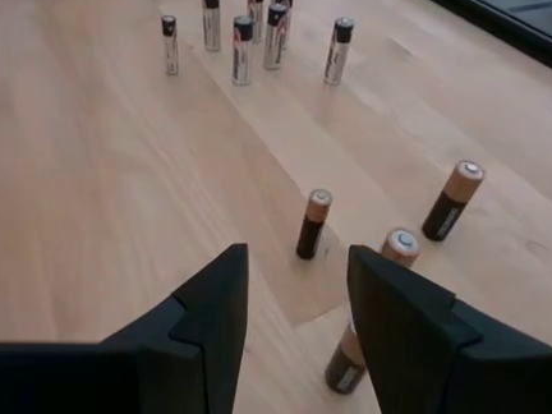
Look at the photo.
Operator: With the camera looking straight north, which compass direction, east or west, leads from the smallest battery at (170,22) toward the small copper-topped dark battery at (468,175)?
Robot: east
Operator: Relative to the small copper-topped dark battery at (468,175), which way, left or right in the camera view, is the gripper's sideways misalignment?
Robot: left
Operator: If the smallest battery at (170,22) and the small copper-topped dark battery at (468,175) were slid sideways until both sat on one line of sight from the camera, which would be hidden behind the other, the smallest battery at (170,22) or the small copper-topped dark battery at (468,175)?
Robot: the smallest battery
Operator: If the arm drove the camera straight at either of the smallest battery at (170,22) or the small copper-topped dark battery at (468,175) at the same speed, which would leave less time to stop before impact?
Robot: the small copper-topped dark battery
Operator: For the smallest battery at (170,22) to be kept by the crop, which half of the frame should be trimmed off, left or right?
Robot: right
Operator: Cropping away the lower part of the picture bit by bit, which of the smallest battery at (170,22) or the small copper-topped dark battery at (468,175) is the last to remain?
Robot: the smallest battery
